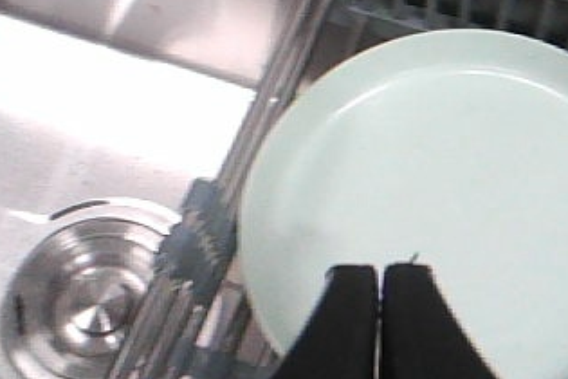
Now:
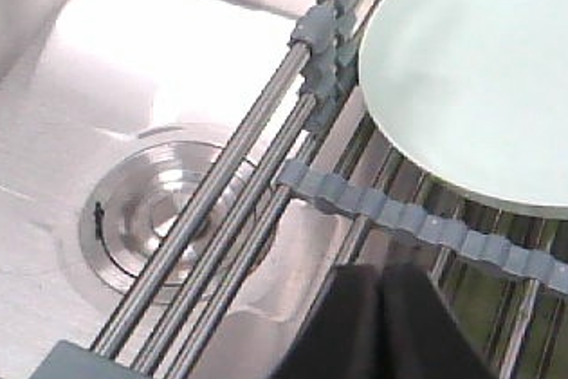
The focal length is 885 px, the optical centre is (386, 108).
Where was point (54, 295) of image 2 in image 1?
out of view
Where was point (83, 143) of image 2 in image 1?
out of view
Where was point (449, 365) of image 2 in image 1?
on the gripper
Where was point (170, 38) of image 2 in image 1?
[76, 99]
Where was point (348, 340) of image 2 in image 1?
on the gripper
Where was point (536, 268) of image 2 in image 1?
out of view
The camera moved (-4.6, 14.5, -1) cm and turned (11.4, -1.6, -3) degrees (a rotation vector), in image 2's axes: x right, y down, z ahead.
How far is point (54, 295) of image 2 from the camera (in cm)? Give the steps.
Match in image 1: out of view, so can't triangulate
Depth ≈ 46.3 cm
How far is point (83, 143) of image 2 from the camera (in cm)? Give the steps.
Match in image 1: out of view, so can't triangulate
Depth ≈ 52.9 cm
